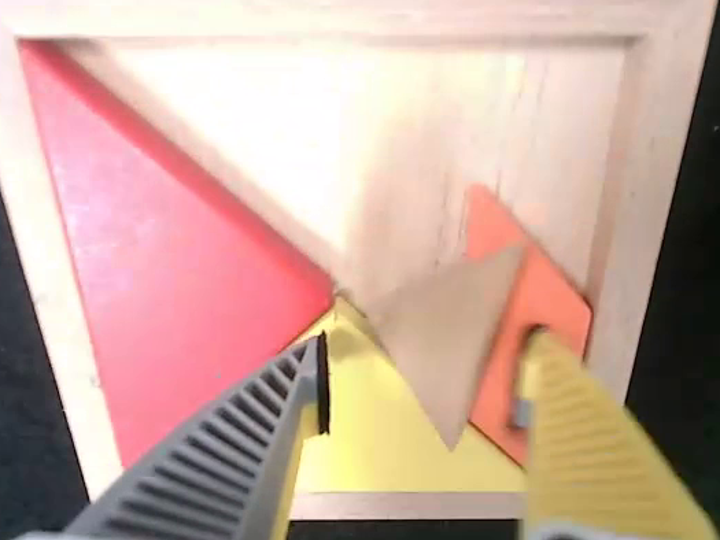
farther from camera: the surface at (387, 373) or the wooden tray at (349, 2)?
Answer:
surface at (387, 373)
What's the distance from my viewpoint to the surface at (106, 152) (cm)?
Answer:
12.4
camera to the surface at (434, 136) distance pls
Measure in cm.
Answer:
12.9
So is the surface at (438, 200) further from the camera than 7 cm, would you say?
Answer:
yep
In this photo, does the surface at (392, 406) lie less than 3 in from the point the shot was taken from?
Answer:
nope
